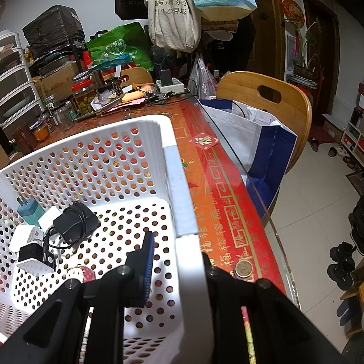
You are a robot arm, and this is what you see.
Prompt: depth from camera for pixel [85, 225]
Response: 19.9 cm

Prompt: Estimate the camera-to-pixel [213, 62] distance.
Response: 73.5 cm

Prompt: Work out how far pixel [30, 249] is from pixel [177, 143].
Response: 33.5 cm

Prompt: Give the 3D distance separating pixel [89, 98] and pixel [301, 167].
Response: 175.9 cm

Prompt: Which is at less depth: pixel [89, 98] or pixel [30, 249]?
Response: pixel [30, 249]

